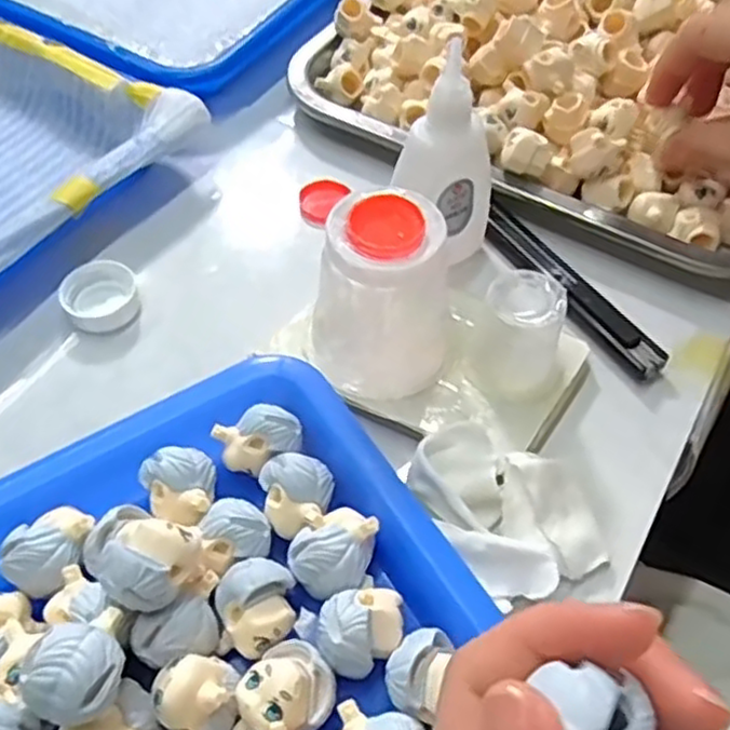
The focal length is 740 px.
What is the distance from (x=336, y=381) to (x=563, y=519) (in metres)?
0.09

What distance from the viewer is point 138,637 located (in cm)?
21.2

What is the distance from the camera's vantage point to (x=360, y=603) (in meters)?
0.22

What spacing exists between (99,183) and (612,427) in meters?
0.23

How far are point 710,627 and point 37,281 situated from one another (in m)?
0.35

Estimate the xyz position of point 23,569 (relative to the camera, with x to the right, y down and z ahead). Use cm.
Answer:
(-10.3, 6.1, 22.3)

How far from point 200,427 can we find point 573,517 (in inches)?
5.17

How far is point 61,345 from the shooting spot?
29.9 cm

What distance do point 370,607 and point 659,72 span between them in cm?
25.0

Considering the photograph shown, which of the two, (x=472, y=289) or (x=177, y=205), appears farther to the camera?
(x=177, y=205)

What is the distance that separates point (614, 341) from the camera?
0.969 ft

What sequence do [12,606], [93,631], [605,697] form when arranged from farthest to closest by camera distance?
[12,606]
[93,631]
[605,697]

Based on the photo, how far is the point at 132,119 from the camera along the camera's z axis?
0.35m

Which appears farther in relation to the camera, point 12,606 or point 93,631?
point 12,606

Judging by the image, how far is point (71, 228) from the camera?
0.34 m

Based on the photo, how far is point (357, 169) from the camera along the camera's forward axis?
1.200ft

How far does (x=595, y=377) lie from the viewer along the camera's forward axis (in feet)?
0.96

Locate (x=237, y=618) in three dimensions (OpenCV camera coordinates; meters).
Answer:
(-0.037, 0.074, 0.217)

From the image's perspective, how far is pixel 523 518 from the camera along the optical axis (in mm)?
247

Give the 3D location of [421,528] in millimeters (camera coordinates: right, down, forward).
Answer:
(18, 51, 230)

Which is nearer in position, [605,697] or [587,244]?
[605,697]

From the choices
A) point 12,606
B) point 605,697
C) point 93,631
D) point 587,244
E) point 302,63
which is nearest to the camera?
point 605,697

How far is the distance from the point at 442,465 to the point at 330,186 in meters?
0.16
